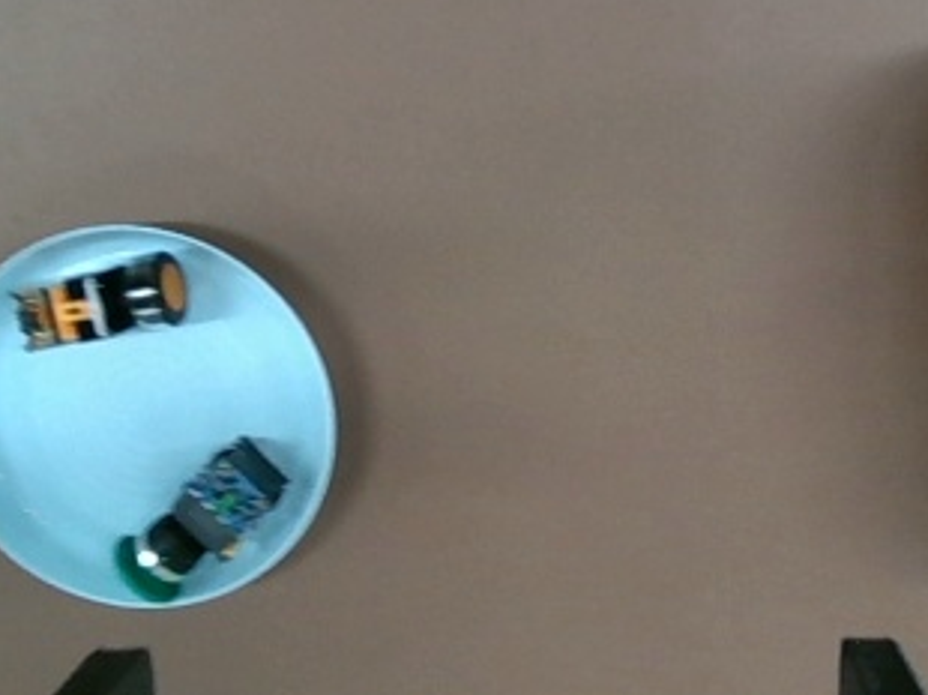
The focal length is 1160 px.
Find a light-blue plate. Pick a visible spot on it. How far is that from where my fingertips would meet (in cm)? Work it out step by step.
Where the fingertips would meet: pixel (505, 664), depth ~ 16.4 cm
Light-blue plate: pixel (73, 444), depth ~ 55.5 cm
Forward = object depth - fingertip depth = 55.5 - 16.4 = 39.1 cm
Right of the fingertips ~ -23.2 cm
Down from the fingertips ~ 4.3 cm
Straight-line distance = sqrt(forward**2 + right**2 + down**2) = sqrt(39.1**2 + (-23.2)**2 + 4.3**2) = 45.7 cm
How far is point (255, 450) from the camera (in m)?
0.55
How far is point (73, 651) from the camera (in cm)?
57.6
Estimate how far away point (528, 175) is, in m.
0.53
